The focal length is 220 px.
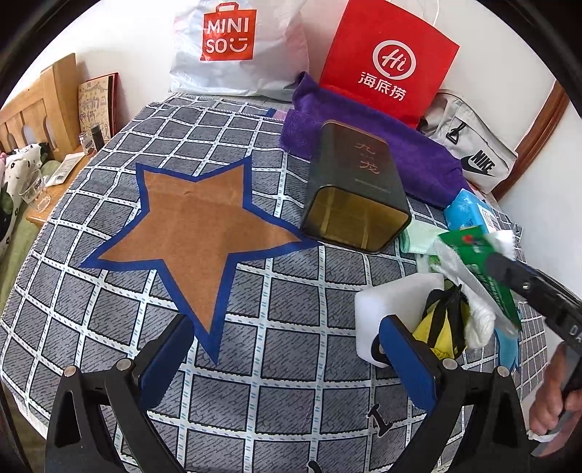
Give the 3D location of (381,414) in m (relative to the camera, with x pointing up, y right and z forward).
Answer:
(-0.123, 0.072, 0.127)

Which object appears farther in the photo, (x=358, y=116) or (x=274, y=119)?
(x=358, y=116)

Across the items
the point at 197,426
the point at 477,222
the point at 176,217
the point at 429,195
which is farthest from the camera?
the point at 429,195

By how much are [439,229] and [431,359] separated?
0.604 feet

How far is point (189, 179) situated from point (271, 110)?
7.97 inches

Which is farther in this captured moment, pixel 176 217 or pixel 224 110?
pixel 224 110

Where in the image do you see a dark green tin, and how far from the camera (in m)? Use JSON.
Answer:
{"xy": [357, 189], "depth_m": 0.147}

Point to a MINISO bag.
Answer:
(233, 47)

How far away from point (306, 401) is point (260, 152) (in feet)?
0.81

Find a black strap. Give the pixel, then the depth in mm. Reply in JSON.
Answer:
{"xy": [437, 328], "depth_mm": 116}

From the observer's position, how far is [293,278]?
0.556ft

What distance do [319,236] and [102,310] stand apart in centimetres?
18.6

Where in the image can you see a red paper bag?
(386,62)

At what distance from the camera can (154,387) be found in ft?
0.20

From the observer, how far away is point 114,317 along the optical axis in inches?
4.64

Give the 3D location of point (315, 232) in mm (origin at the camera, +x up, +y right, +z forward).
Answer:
(18, 24, 190)

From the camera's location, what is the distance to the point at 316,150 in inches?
8.18

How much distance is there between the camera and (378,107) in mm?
350

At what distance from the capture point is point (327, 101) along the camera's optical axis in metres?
0.33

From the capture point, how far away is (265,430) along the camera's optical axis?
0.11 meters

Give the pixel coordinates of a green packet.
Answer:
[473,251]

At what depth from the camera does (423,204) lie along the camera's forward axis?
0.905 ft

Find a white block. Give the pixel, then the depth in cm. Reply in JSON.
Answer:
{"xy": [386, 302], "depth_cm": 12.6}
